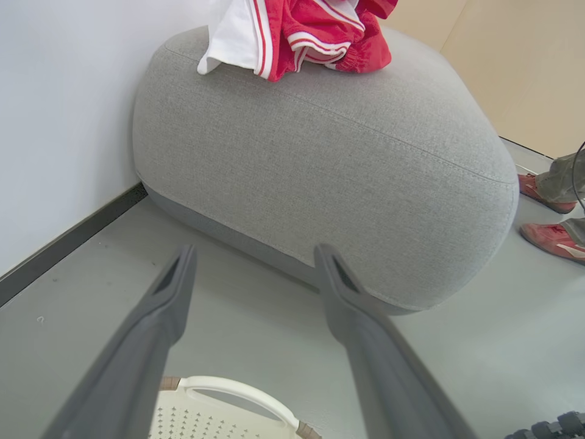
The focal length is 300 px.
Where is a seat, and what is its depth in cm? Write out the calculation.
Position in the image: (334, 177)
Edge pixels: (151, 60), (508, 231)
Apparent size = sqrt((508 - 151)^2 + (231 - 60)^2) = 396 px
True size ≈ 51.6 cm
Distance = focal length * true size / apparent size = 300 * 51.6 / 396 = 39.1 cm
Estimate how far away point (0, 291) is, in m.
0.385
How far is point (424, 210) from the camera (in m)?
0.354
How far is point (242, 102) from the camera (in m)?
0.371
